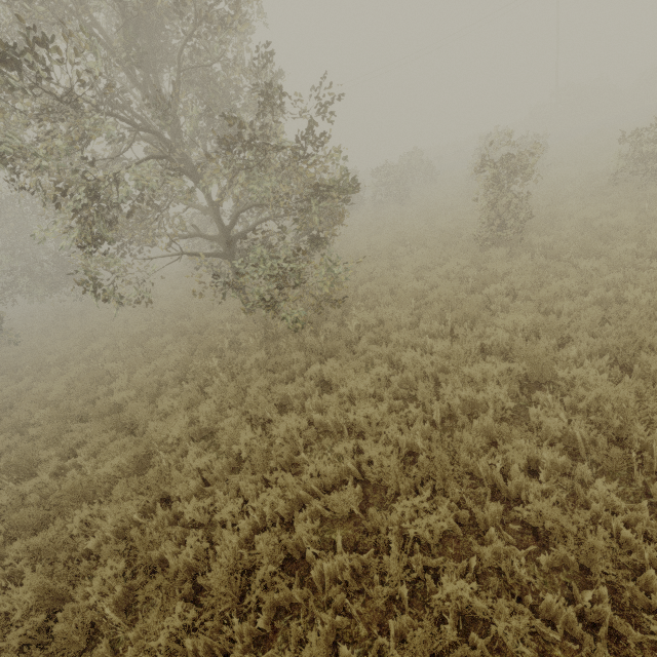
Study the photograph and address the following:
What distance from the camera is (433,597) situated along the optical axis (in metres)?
3.03

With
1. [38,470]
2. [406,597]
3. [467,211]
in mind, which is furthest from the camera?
[467,211]

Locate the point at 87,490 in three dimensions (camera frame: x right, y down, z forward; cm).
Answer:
(-425, 285, 579)

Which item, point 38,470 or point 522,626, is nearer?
point 522,626

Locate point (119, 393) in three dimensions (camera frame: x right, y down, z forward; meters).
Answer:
(-5.29, 1.65, 8.31)

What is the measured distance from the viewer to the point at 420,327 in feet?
25.4

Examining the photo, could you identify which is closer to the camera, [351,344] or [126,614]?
[126,614]

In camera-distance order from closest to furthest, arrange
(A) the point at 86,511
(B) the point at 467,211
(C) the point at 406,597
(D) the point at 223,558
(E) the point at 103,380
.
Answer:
(C) the point at 406,597, (D) the point at 223,558, (A) the point at 86,511, (E) the point at 103,380, (B) the point at 467,211

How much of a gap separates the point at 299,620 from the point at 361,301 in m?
7.74

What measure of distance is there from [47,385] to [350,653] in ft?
39.1

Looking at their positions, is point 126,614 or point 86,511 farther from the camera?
point 86,511

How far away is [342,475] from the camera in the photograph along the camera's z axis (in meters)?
4.96

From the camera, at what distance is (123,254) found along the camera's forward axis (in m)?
10.1

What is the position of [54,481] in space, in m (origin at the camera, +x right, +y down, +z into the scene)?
(-5.34, 2.99, 6.41)

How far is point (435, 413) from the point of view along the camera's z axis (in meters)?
5.29

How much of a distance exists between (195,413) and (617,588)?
21.9 feet

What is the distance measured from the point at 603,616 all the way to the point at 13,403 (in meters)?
15.0

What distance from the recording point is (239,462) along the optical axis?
5926 mm

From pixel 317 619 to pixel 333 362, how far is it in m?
4.25

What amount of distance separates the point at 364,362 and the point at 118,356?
8.96m

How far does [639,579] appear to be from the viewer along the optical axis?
9.87ft

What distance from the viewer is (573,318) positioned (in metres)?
6.38
